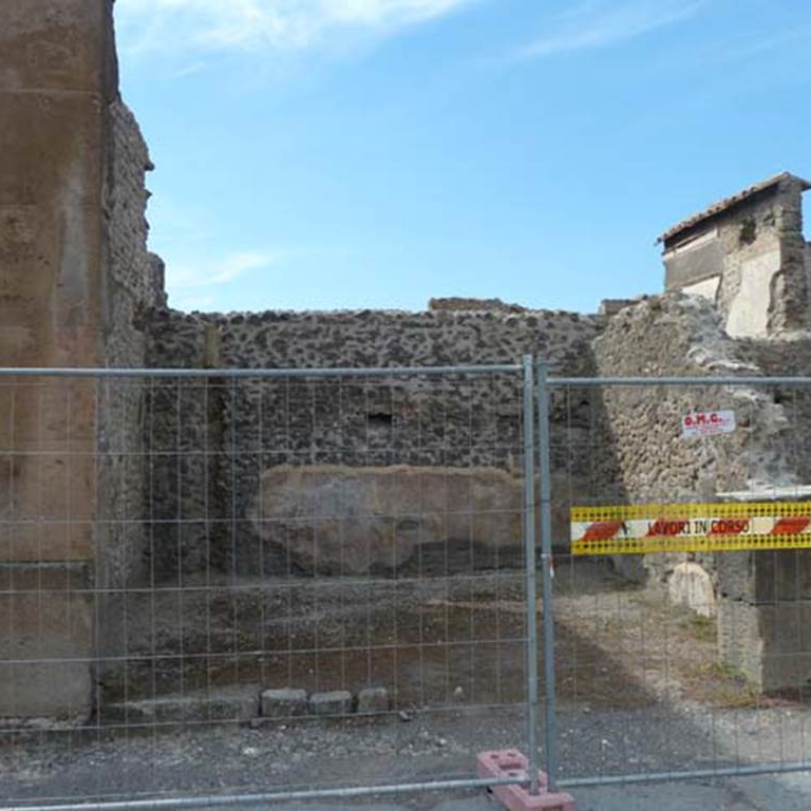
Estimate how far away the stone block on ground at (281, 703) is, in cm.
588.7
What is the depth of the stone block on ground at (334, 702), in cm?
587.5
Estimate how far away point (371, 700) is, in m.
5.95
